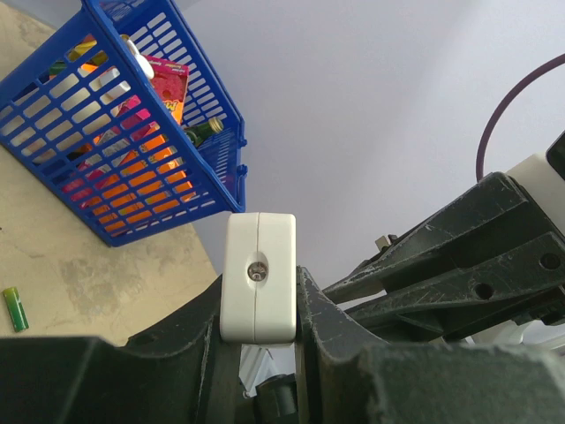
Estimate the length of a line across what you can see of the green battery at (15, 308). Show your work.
Actual span: about 4.2 cm
Endpoints: (9, 288), (22, 330)
Span in pixels = sqrt((22 - 9)^2 + (330 - 288)^2) = 44 px
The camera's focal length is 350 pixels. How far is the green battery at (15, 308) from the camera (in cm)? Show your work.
Distance from the camera = focal length * actual span / span in pixels = 350 * 4.2 / 44 = 33.4 cm
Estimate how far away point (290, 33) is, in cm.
74.9
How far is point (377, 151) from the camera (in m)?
0.749
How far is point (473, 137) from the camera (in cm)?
71.9
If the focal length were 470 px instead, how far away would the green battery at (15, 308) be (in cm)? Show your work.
Distance from the camera = focal length * actual span / span in pixels = 470 * 4.2 / 44 = 44.9 cm
